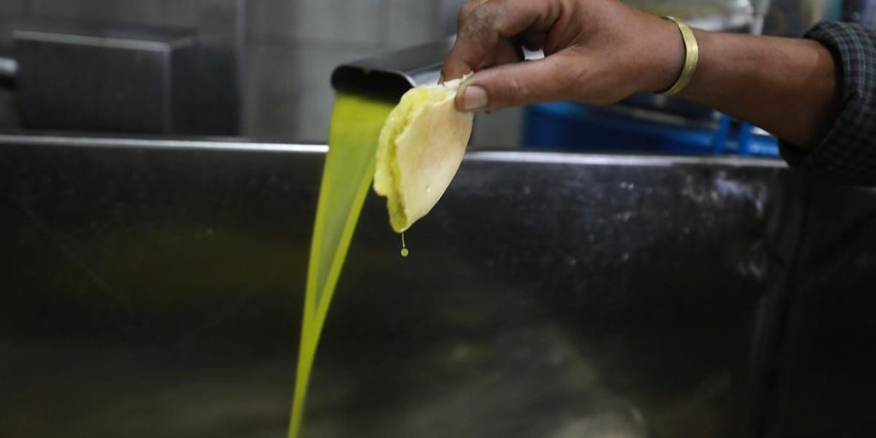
Input: So how far away from us is the metal spout @ <393, 71> in this picture?
Output: 32.6 in.
Input: Estimate the extra distance from the camera to pixel <723, 322> compared with pixel <772, 50>.
Output: 6.1 in.
Input: Tell me: pixel <833, 274> or the blue plastic container @ <635, 133>, which is nearer the camera?
Output: Pixel <833, 274>.
Input: Depth of pixel <230, 269> from the viewer?
Output: 37.0 in.
